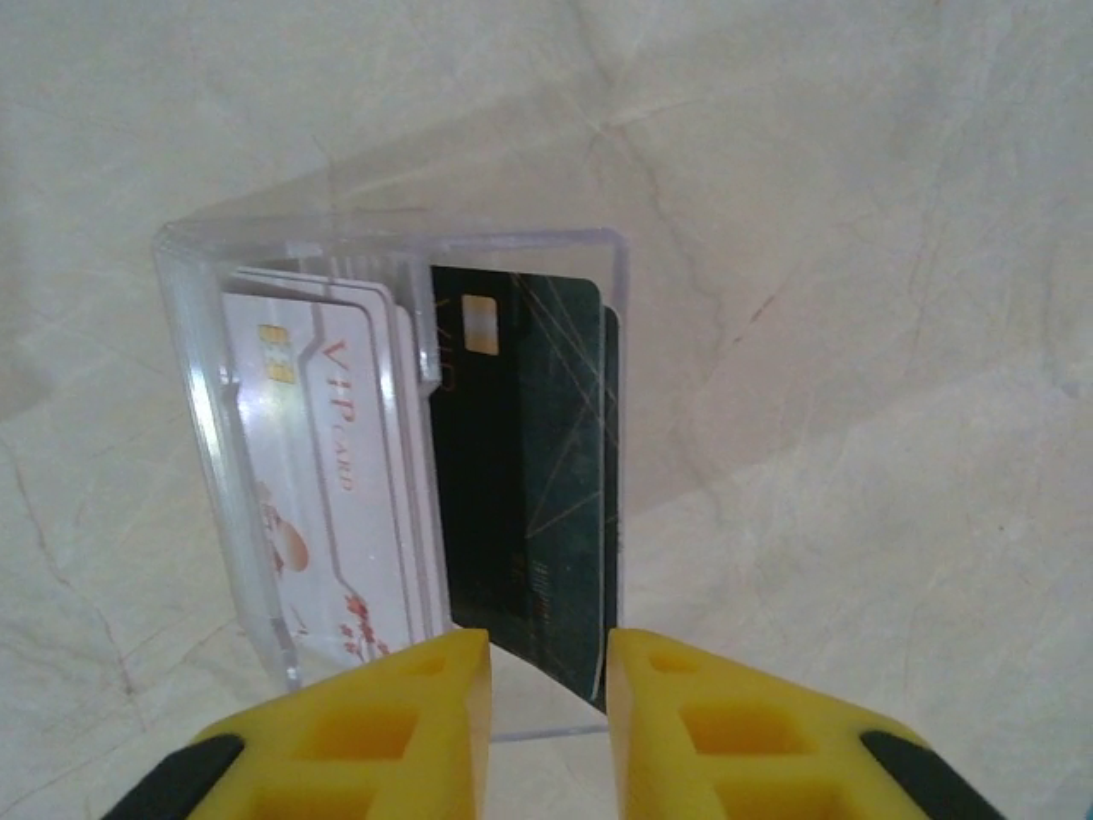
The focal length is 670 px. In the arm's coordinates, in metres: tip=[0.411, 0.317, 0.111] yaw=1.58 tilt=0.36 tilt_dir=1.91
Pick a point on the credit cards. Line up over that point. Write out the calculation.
Credit cards: pixel (429, 480)
Going straight down, the gripper lands at: (468, 511)
Gap right in the picture: about -0.009 m
Gap up in the picture: about 0.012 m
Picture right, in the arm's axes = (cos(yaw), sin(yaw)) = (cos(1.58), sin(1.58)) = (-0.009, 1.000)
Picture up, in the arm's axes = (-sin(yaw), cos(yaw)) = (-1.000, -0.009)
Move = gap right * picture right + gap up * picture up = -0.009 * (-0.009, 1.000) + 0.012 * (-1.000, -0.009) = (-0.012, -0.009) m
Target = tip + move = (0.411, 0.317) + (-0.012, -0.009) = (0.399, 0.308) m
Length of the move = sqrt((-0.012)^2 + (-0.009)^2) = 0.015 m
Lined up to begin with (within 0.02 m)? 0.015 < 0.02, so yes
